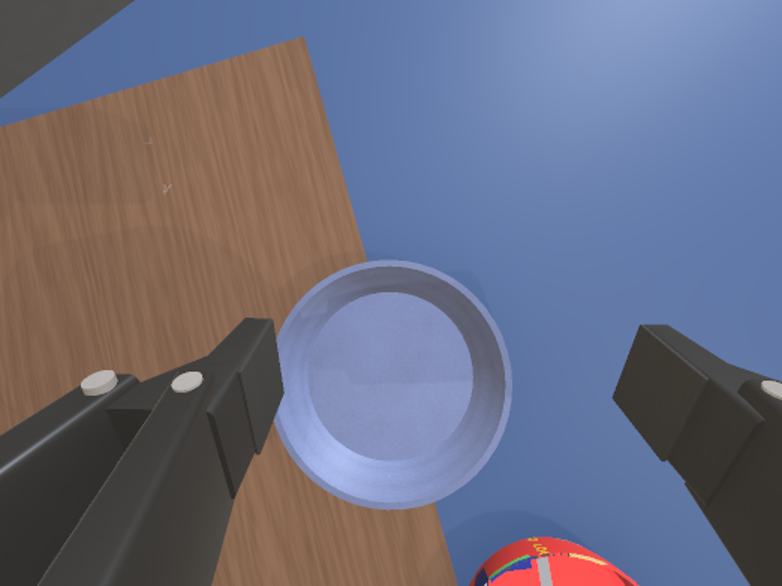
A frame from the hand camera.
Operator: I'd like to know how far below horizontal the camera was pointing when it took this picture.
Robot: Roughly 88°.
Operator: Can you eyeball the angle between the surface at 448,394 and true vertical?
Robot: Roughly 90°.
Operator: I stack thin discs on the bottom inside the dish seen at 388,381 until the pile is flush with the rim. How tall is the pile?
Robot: Roughly 9 mm.
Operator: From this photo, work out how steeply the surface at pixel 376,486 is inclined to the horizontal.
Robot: Roughly 47°.
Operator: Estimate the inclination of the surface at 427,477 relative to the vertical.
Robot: Roughly 44°.
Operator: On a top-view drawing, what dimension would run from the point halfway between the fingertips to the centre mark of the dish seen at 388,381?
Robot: Roughly 21 mm.
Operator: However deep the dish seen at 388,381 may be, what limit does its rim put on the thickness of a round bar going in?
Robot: Roughly 77 mm.
